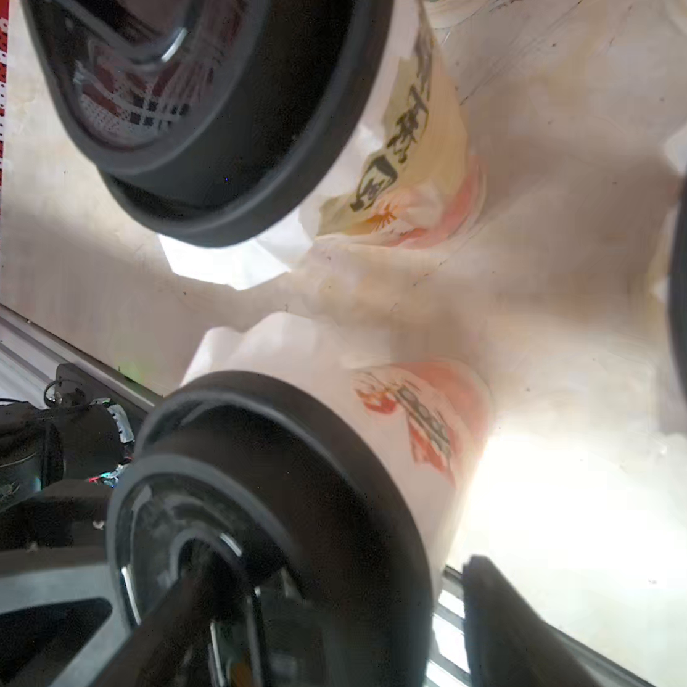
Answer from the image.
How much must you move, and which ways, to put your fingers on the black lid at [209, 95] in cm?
Left by 2.1 cm; up by 9.4 cm; forward by 1.6 cm
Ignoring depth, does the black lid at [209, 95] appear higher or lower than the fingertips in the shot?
Higher
